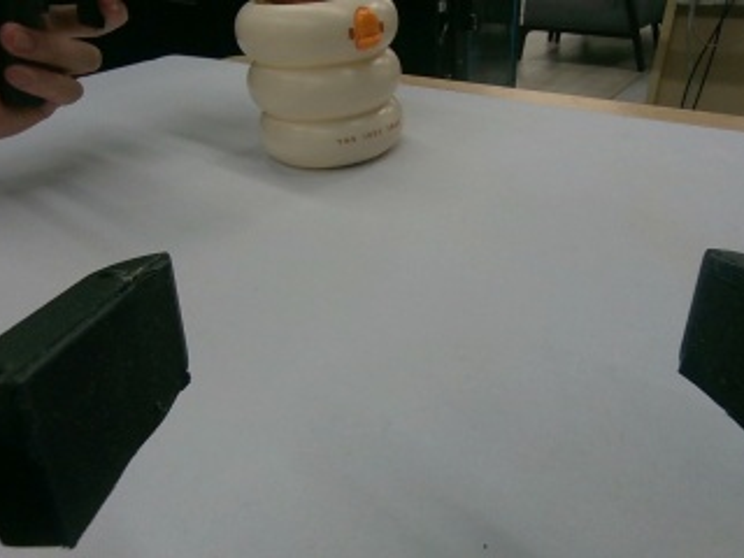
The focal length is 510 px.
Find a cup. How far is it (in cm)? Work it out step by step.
Position in the image: (319, 77)
Edges: (247, 84), (396, 84)
Span in pixels = 396 - 247 = 149 px
True span ~ 9.6 cm
Depth = focal length * true span / span in pixels = 510 * 9.6 / 149 = 32.9 cm
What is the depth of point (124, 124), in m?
0.455
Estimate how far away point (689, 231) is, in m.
0.251
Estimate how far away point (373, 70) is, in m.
0.313
